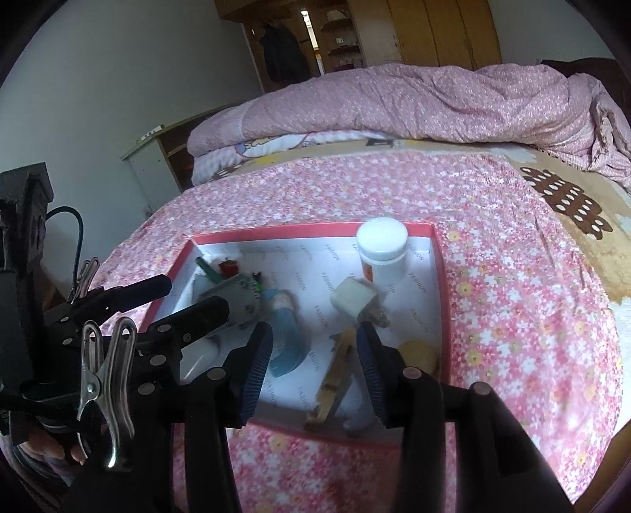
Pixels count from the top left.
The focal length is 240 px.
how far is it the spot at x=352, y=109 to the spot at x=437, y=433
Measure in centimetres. Straight line: 70.1 cm.
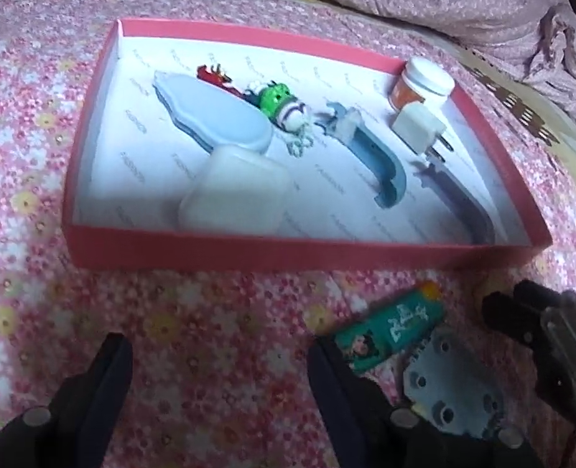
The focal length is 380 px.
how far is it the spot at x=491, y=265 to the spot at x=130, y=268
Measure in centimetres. Straight line: 20.7 cm.
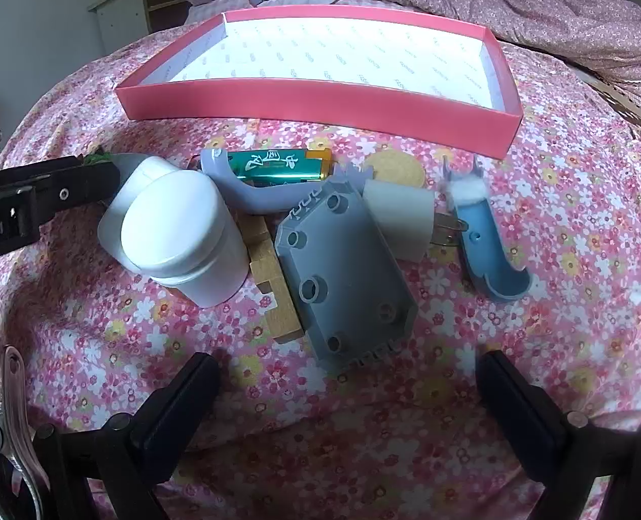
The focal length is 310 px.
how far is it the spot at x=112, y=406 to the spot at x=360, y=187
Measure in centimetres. Straight line: 14.2 cm.
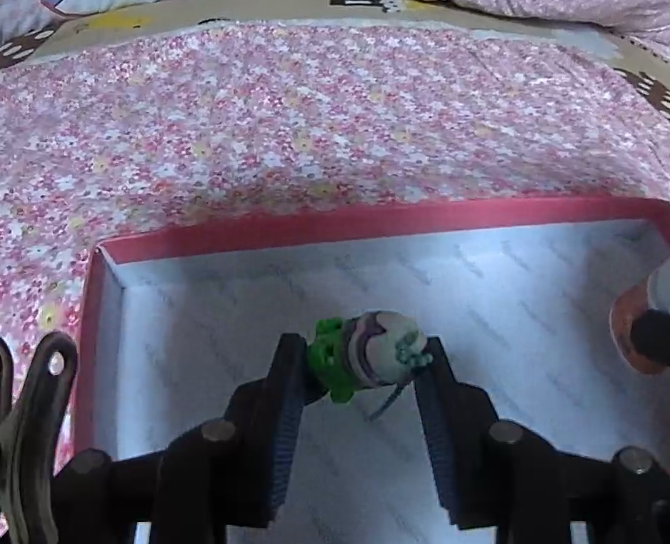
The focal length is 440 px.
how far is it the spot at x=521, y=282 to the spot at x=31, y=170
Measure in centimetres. Straight line: 29.6 cm.
